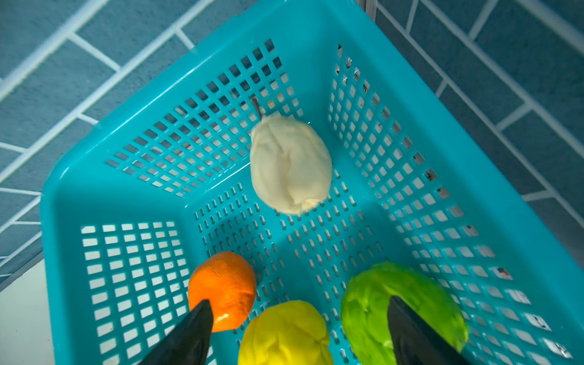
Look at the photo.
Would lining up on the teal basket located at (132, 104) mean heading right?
nope

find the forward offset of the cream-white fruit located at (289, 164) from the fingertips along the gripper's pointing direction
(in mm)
95 mm

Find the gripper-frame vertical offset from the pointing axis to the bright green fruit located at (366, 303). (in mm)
down: 32 mm

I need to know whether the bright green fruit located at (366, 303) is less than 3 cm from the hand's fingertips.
nope

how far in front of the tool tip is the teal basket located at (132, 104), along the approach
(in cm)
10.2 cm

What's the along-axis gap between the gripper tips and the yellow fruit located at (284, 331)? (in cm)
2.1 cm

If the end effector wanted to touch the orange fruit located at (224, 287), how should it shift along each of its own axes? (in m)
left: 0.058 m / down: 0.058 m / forward: 0.058 m

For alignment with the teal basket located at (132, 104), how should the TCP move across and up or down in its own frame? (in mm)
left: 119 mm / up: 72 mm

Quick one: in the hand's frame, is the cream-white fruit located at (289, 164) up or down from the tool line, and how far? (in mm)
up: 30 mm

